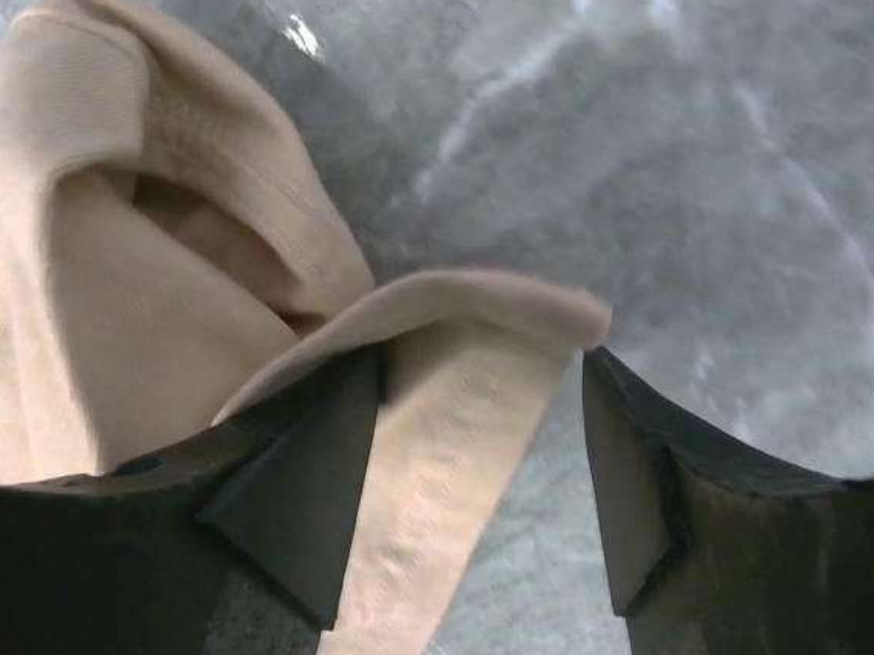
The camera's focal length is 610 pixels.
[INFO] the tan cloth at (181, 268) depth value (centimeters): 12.1
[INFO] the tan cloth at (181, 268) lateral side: left
